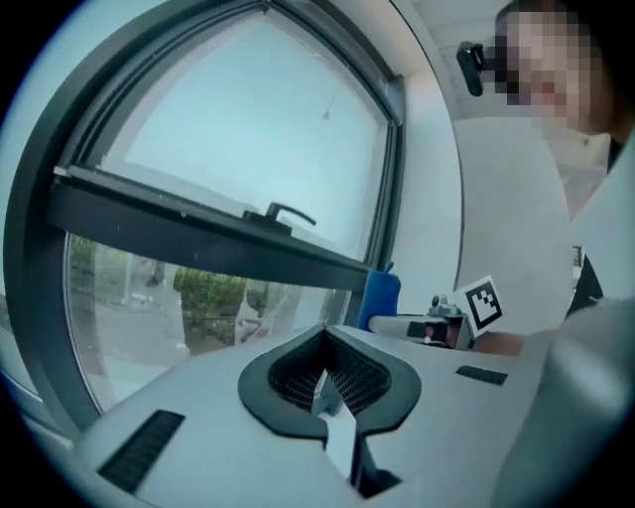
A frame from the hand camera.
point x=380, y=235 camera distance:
570 millimeters
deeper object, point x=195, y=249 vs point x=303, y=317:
point x=303, y=317
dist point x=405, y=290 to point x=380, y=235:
229 millimeters
